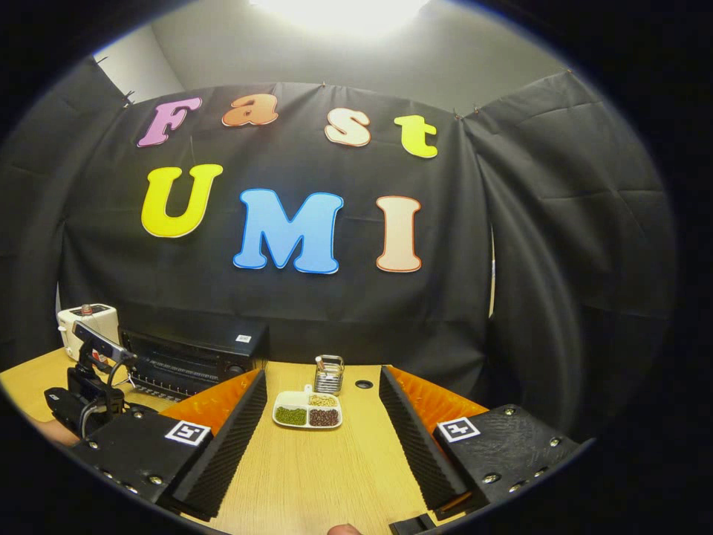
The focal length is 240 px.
true distance point <349, 156> to point <187, 177>	630 mm
point <244, 317> distance to camera	708 mm
deeper of point <204, 327> and point <349, 156>	point <349, 156>
camera depth of point <359, 446>	338 mm
dist point <204, 327> to point <210, 214>	461 mm
